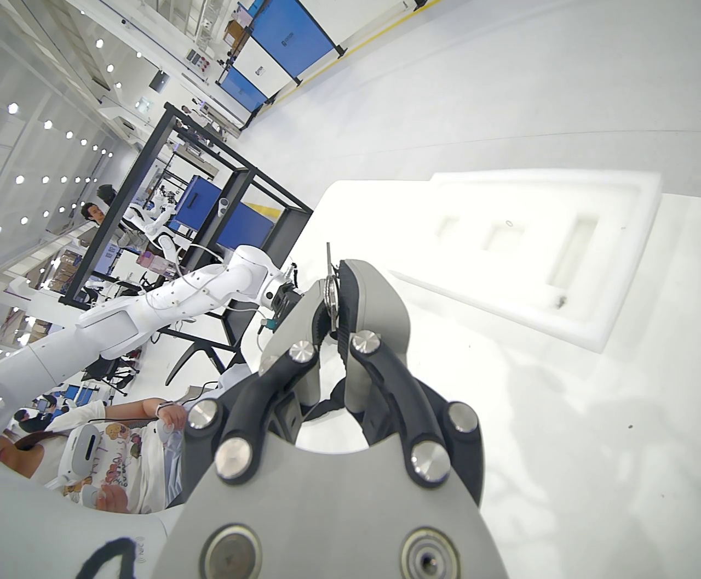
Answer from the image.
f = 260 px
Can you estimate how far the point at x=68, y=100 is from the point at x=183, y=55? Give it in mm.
2224

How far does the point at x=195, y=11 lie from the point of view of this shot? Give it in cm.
349.7

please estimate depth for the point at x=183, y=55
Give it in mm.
3719

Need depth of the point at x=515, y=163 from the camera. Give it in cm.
106.0

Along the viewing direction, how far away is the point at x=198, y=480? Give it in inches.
2.3

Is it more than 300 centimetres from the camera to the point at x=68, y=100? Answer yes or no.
Yes.

